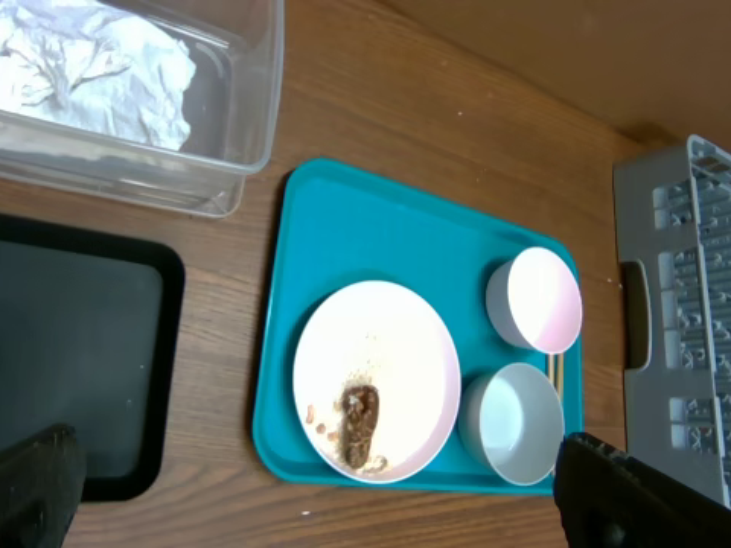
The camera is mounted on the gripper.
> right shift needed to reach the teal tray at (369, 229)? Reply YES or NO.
YES
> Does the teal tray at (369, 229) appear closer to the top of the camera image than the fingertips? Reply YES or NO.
YES
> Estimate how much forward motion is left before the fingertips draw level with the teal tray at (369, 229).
16.4 inches
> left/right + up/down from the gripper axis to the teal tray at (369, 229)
right: 1.9 inches; down: 4.4 inches
